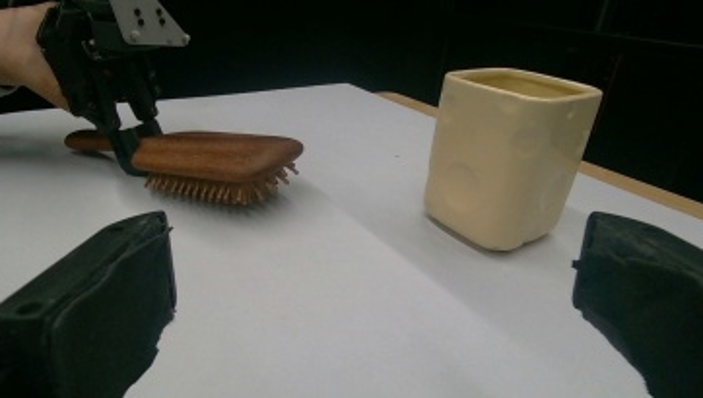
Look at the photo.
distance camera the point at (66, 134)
Maybe 17.0 in.
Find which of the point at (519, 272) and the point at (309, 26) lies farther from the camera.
the point at (309, 26)
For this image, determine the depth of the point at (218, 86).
Somewhere near 45.5 in.
